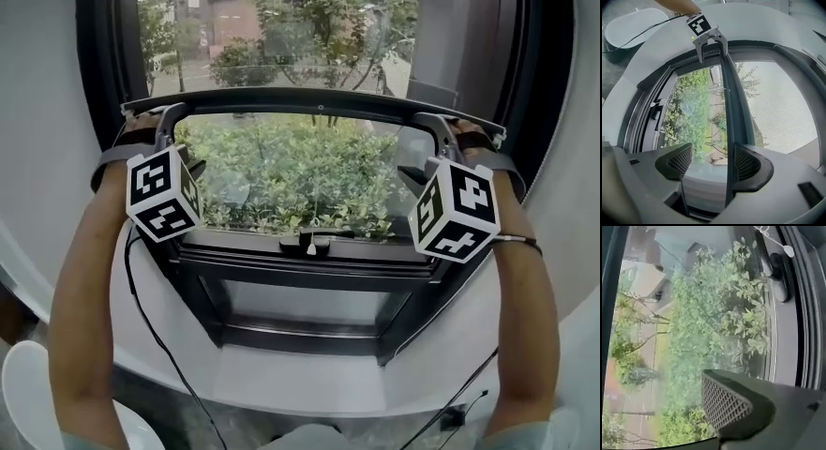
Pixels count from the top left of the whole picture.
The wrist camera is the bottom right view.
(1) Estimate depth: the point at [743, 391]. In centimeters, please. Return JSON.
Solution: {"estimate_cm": 6.5}
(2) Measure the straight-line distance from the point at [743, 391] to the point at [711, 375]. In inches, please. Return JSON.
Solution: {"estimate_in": 1.1}
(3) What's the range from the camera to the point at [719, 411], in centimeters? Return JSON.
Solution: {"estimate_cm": 8.0}
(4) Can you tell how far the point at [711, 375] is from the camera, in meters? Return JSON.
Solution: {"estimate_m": 0.088}
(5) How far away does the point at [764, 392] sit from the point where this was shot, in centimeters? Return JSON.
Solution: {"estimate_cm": 6.2}
